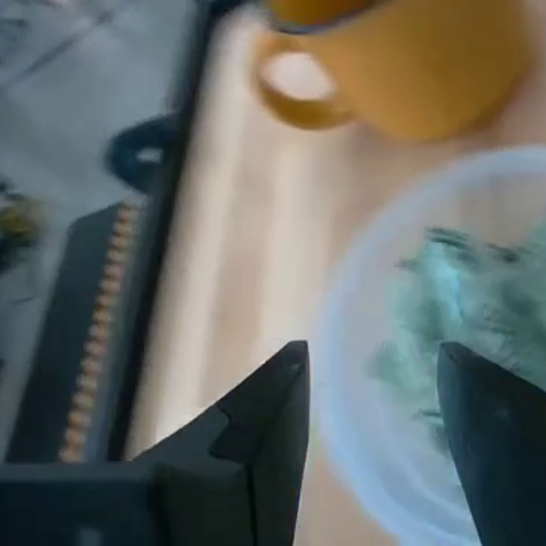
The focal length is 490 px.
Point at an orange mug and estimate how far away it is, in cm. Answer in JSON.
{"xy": [422, 59], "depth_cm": 20.4}
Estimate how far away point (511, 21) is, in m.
0.215
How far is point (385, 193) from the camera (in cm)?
26.3
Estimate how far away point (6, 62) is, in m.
3.802
